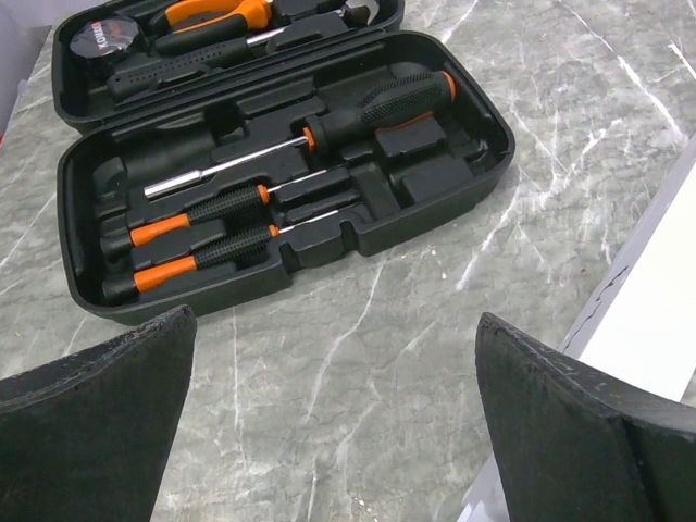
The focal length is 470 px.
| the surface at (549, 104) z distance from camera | 12.5in. |
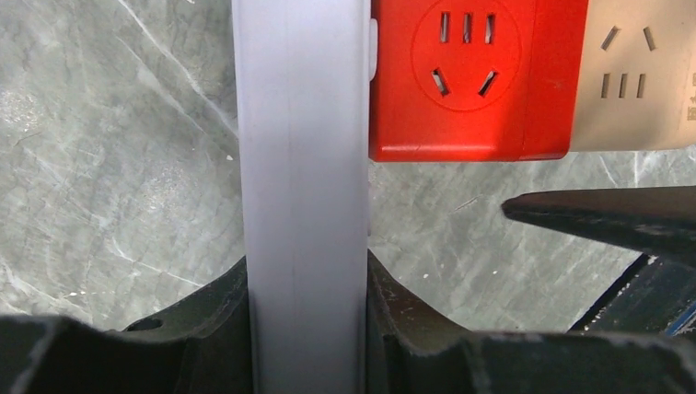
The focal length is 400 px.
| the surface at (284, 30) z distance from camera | 3.3in. |
